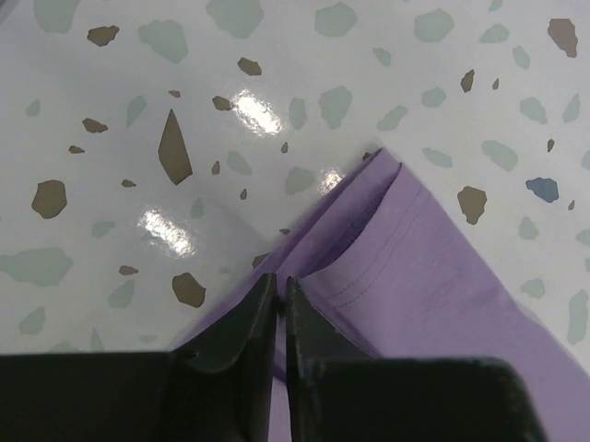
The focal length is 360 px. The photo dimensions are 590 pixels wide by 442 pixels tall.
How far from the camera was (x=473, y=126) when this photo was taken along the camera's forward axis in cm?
17.3

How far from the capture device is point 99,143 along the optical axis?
16.1 centimetres

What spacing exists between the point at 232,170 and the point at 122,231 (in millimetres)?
60

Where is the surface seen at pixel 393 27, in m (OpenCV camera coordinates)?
(0.042, -0.090, 0.162)

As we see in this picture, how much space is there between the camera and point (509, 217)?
182 mm

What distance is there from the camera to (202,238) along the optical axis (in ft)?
0.565

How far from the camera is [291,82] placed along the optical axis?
0.534 feet

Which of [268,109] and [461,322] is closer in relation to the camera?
[268,109]

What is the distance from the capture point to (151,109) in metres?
0.160

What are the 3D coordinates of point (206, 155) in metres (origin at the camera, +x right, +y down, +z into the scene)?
(-0.044, -0.032, 0.166)

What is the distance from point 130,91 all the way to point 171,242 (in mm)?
70

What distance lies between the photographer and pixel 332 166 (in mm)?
171

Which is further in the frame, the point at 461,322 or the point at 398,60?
the point at 461,322

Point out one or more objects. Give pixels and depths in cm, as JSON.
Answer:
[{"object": "lavender cloth", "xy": [433, 258], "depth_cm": 17.8}, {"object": "speckled table", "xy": [138, 92], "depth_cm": 15.9}]

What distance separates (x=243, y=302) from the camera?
0.109 metres

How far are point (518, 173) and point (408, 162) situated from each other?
0.057 meters

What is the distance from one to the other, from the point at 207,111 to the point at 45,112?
71mm
